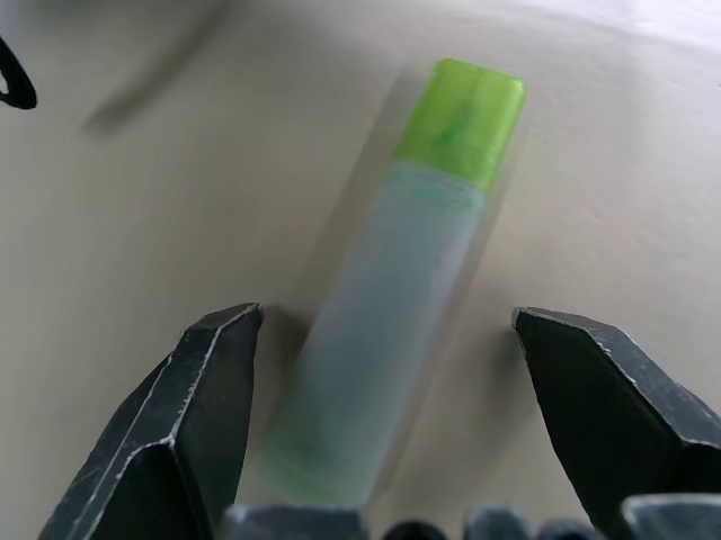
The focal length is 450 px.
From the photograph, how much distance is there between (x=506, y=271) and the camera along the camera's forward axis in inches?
4.19

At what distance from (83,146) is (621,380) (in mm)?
145

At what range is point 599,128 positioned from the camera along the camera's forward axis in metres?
0.12

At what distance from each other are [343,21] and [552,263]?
0.09 m

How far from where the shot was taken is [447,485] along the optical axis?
0.09m

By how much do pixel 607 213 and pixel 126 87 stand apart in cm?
14.1

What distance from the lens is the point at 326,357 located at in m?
0.09

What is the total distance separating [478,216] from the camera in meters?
0.10

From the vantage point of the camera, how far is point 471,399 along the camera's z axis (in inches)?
3.89

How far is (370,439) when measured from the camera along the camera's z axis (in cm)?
8.9

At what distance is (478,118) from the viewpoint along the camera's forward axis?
10.3 centimetres

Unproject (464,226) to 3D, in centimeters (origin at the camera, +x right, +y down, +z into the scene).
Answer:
(2.4, -1.0, 9.9)

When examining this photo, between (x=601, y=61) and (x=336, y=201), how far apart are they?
86 millimetres

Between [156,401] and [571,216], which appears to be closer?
[156,401]

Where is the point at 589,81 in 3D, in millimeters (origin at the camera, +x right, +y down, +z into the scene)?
(65, -52, 122)

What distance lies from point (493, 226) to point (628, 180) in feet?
0.12

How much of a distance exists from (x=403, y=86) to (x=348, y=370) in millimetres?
81

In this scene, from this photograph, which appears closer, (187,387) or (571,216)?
(187,387)

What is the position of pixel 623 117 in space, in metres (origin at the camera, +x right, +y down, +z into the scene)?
(0.072, -0.041, 0.118)

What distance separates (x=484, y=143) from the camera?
102 mm

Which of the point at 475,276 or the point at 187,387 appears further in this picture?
the point at 475,276
